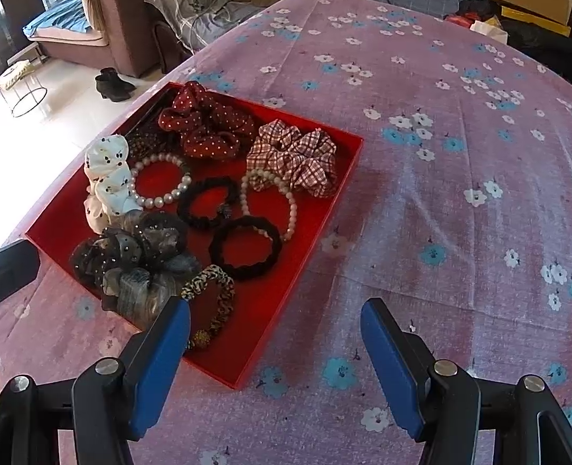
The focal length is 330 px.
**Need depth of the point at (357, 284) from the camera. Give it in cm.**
25.1

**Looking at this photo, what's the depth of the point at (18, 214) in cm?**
121.3

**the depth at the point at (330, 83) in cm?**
38.7

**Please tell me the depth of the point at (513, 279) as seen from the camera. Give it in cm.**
25.1

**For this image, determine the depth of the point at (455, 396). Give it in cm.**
6.6

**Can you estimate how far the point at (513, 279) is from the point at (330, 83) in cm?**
31.7

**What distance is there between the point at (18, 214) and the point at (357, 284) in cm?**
169.6

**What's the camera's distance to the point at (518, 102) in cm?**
39.3

